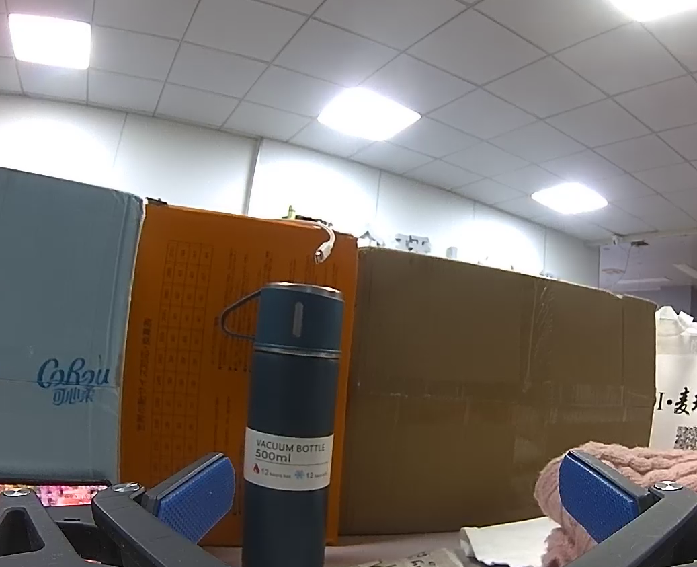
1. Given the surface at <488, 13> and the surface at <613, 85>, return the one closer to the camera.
The surface at <488, 13>.
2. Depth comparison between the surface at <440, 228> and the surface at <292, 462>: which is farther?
The surface at <440, 228>.
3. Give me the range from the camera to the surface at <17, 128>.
Roughly 10.6 ft.
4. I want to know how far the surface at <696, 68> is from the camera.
Roughly 7.0 ft.
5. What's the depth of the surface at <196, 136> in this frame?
Roughly 12.9 ft.
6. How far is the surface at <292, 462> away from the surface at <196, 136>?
Roughly 13.2 ft.
